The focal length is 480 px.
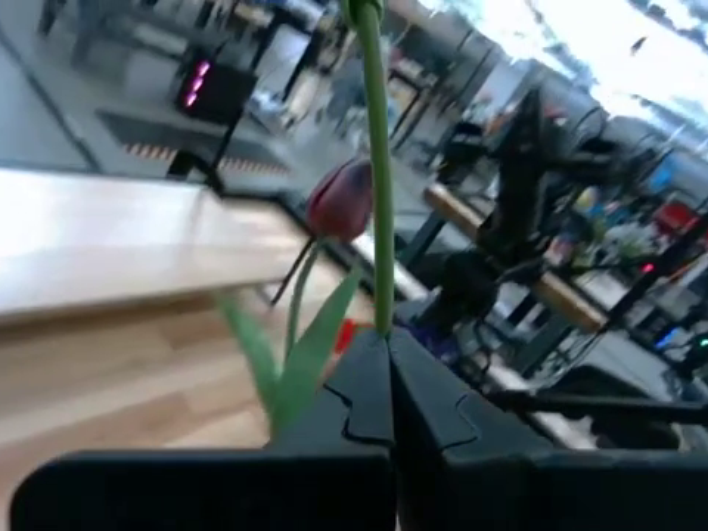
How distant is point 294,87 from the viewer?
4.716 meters

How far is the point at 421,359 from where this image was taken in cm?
8.7

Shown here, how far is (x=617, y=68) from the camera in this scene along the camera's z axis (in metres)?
4.311

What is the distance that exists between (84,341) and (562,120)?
0.543 meters

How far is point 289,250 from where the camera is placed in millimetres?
770

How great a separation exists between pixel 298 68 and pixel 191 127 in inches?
65.57

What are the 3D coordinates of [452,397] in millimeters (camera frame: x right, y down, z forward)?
(15, 20, 72)

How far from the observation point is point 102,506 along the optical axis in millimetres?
35

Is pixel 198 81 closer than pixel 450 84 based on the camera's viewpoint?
Yes

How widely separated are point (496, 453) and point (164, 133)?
3.386m

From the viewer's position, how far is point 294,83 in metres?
4.700

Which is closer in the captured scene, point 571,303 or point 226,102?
point 571,303

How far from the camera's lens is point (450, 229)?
1867 mm

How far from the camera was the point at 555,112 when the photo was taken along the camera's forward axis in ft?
1.759

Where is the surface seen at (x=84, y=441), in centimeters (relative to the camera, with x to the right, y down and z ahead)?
(-19.8, 12.9, 34.2)

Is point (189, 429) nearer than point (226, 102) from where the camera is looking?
Yes

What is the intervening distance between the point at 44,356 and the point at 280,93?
185.26 inches
